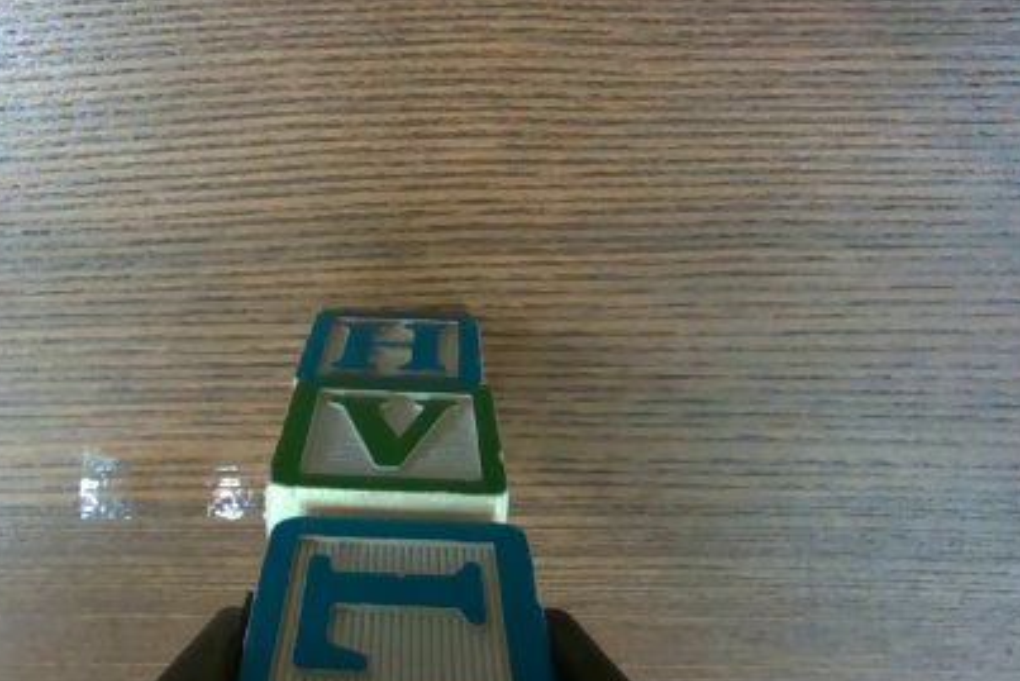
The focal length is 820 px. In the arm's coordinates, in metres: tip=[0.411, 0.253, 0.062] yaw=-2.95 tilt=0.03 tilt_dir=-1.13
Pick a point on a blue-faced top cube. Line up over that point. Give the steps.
Blue-faced top cube: pixel (413, 348)
Where the gripper would land: (401, 382)
Gap right in the image ≈ 0.002 m
Gap up in the image ≈ 0.016 m
Image right, in the arm's axes = (cos(yaw), sin(yaw)) = (cos(-2.95), sin(-2.95)) = (-0.982, -0.190)
Image up, in the arm's axes = (-sin(yaw), cos(yaw)) = (0.190, -0.982)
Move = gap right * image right + gap up * image up = 0.002 * (-0.982, -0.190) + 0.016 * (0.190, -0.982) = (0.001, -0.016) m
Target = tip + move = (0.411, 0.253) + (0.001, -0.016) = (0.412, 0.237) m
Length of the move = sqrt(0.001^2 + (-0.016)^2) = 0.016 m
Lined up before moving (within 0.02 m)? 0.016 < 0.02, so yes
